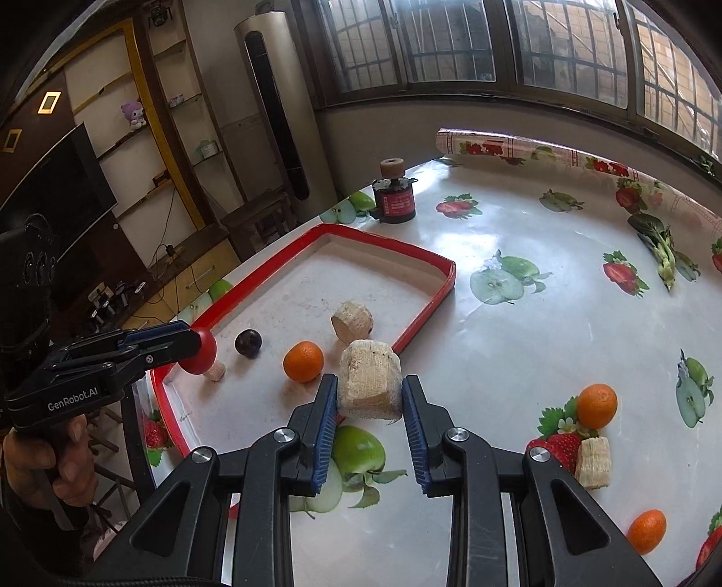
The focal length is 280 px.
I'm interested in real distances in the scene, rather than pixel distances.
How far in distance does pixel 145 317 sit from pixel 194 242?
0.620m

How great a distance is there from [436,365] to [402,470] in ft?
0.296

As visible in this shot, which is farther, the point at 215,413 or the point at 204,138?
the point at 204,138

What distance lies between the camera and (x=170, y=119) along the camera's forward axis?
1.127 metres

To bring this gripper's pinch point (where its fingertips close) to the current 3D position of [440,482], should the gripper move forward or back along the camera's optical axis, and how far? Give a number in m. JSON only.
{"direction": "back", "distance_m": 0.063}

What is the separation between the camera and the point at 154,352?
0.415ft

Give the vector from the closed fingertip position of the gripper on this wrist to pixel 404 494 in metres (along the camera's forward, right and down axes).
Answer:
(0.027, 0.023, 0.087)

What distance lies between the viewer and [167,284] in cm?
136.9

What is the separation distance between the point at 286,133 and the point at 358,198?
5.114 feet

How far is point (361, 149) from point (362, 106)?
13.03 inches

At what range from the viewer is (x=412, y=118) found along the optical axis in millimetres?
1292

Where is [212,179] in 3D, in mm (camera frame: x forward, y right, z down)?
(1588, -1108, -931)

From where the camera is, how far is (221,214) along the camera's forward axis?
178.0 cm

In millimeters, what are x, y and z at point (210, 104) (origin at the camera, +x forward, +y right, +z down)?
(1233, -1043, -1364)

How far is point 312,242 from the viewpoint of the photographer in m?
0.365

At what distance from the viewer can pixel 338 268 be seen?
0.332 meters

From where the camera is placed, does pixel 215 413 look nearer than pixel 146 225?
Yes

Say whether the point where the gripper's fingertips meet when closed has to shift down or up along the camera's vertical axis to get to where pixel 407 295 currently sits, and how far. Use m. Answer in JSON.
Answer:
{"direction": "up", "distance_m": 0.053}

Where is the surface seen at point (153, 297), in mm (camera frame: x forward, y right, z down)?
(1323, -1314, -84)

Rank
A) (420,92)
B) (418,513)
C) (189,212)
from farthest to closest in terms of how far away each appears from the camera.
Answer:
(189,212), (420,92), (418,513)

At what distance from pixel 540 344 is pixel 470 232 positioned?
18.8 cm

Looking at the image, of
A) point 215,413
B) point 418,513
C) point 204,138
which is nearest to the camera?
point 418,513

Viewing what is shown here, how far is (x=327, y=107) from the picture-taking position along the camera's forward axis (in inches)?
63.22

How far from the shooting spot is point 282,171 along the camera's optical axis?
1.781 metres

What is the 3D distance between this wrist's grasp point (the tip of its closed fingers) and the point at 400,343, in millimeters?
87

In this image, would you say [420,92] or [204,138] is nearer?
[420,92]

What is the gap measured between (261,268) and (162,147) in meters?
1.844
